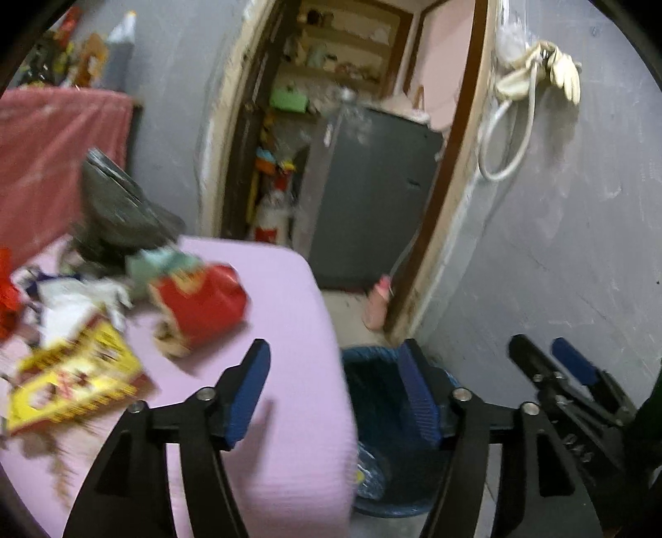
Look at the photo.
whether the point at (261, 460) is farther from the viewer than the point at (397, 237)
no
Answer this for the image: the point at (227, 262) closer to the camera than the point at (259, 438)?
no
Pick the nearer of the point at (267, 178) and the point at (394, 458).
point at (394, 458)
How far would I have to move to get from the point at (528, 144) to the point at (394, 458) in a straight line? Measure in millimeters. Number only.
893
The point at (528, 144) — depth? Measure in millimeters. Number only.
501
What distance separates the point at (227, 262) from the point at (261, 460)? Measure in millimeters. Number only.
253
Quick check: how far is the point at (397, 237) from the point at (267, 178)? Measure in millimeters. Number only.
872
